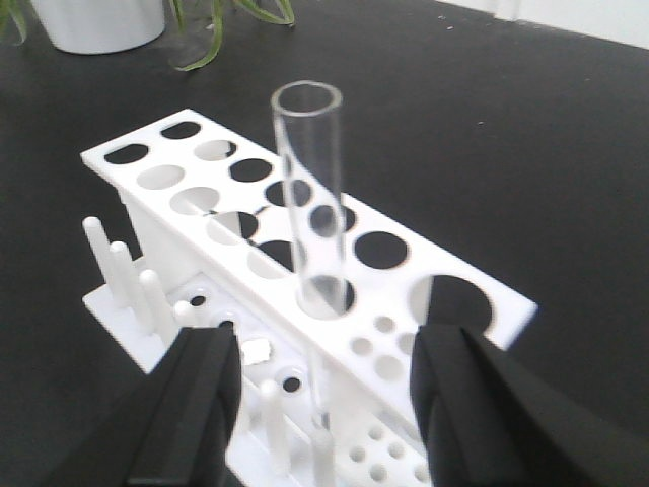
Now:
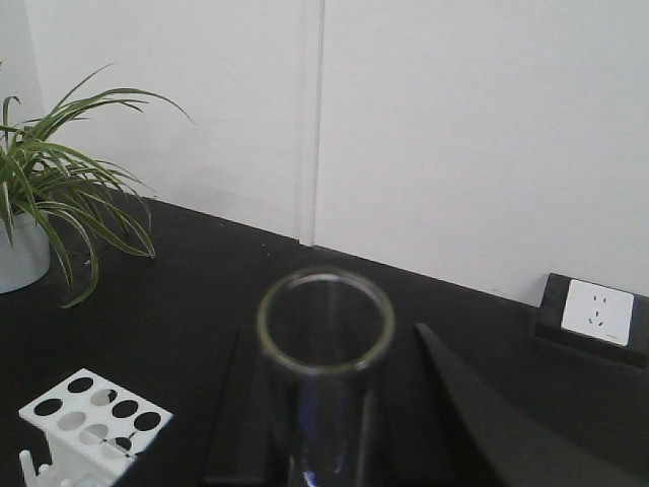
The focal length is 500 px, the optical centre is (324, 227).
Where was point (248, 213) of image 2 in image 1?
out of view
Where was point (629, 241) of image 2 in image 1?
out of view
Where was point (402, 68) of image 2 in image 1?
out of view
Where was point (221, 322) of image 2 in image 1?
[387, 102]
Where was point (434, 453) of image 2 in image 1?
on the gripper
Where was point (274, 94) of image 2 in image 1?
out of view
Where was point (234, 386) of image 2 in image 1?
on the gripper
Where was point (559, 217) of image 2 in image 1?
out of view
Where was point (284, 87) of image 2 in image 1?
out of view
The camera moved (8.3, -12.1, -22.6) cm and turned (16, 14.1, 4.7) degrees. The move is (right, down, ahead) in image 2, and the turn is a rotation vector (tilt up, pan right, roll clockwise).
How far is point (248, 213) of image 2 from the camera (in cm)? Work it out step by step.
Match in image 1: out of view, so can't triangulate
Depth by eye ≈ 103.9 cm
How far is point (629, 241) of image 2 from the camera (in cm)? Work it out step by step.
Match in image 1: out of view, so can't triangulate
Depth by eye ≈ 73.3 cm
